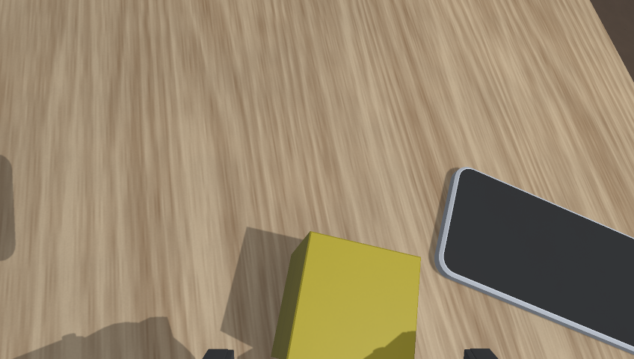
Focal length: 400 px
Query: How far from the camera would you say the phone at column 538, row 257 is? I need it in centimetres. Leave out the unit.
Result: 22.5
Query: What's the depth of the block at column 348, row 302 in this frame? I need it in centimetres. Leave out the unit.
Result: 15.2
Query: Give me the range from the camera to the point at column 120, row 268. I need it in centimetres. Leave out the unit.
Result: 18.3
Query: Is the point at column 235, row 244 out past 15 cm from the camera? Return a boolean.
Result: True
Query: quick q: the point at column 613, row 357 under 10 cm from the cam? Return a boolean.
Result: False
